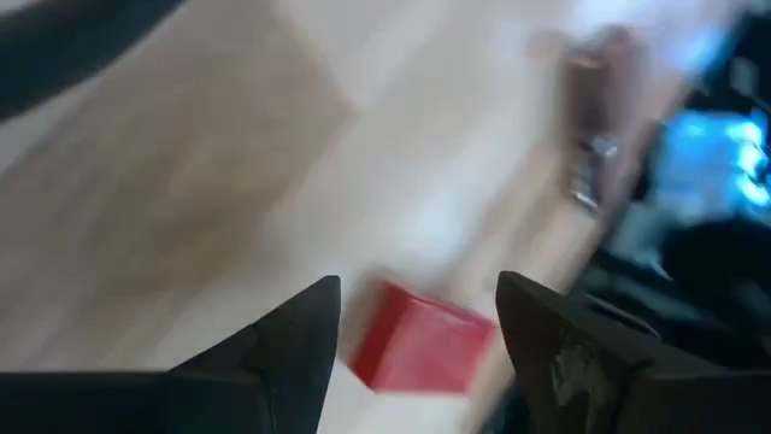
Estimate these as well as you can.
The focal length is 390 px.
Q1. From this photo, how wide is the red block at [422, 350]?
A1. 34 mm

